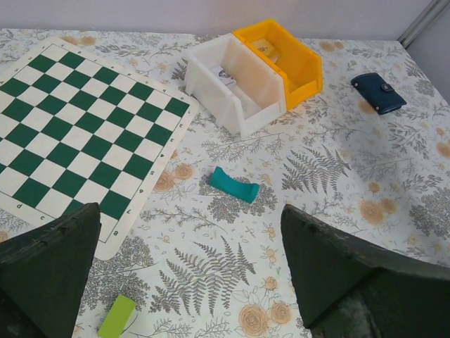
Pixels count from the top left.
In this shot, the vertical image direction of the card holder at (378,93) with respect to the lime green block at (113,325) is up.
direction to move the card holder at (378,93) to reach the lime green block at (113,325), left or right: left
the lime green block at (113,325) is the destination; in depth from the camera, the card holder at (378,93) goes closer
